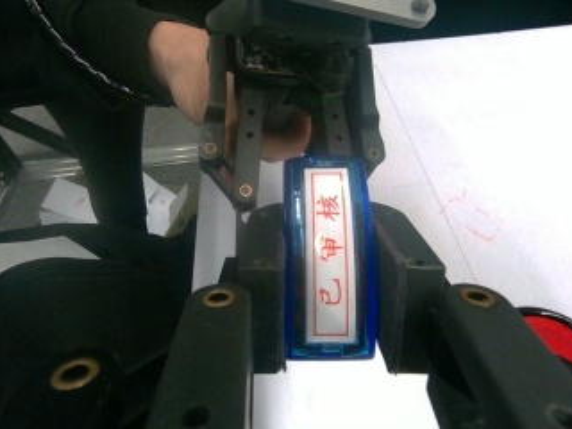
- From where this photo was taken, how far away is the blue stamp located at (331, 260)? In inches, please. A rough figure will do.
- 3 inches
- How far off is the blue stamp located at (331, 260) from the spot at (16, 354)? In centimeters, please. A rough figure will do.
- 24 centimeters
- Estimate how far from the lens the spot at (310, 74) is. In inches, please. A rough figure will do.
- 7 inches
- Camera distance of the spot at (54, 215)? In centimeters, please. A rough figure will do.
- 110 centimeters
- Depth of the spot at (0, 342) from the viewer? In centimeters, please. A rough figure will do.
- 23 centimeters
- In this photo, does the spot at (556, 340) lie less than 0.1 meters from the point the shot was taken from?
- no
